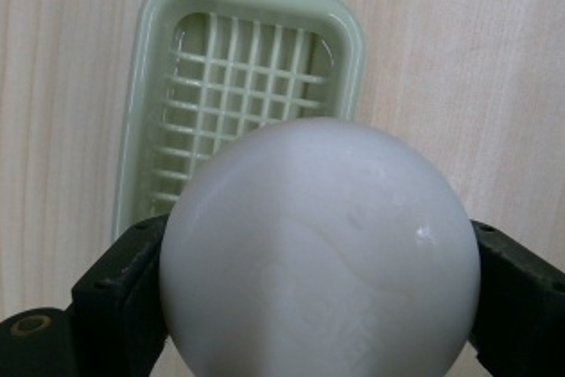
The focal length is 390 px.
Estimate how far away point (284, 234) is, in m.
0.068
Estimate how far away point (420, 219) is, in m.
0.069
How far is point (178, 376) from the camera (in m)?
0.200
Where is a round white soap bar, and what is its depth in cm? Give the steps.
Location: (320, 264)
Opposite edges: (160, 274), (478, 274)
Apparent span = 478 - 160 = 318 px
Real span ≈ 6.1 cm
Distance from the camera = focal length * real span / apparent span = 390 * 6.1 / 318 = 7.5 cm
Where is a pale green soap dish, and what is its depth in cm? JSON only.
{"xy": [246, 63], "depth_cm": 15.7}
